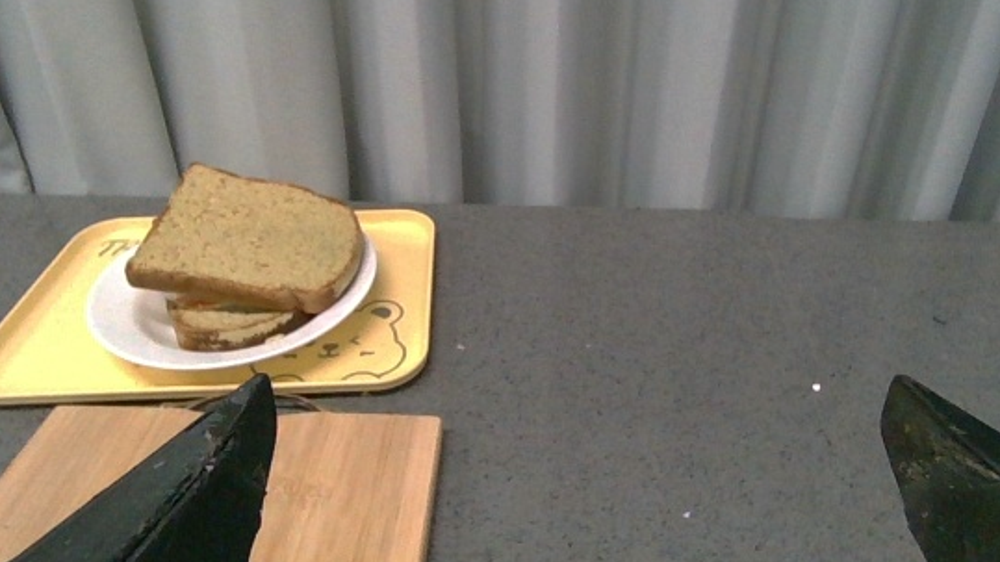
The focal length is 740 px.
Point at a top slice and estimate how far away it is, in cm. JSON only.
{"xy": [249, 240], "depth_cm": 50.8}
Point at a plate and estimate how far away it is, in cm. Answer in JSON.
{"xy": [128, 323], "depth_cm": 50.7}
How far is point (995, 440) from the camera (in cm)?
8.4
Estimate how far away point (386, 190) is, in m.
0.732
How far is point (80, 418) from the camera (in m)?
0.449
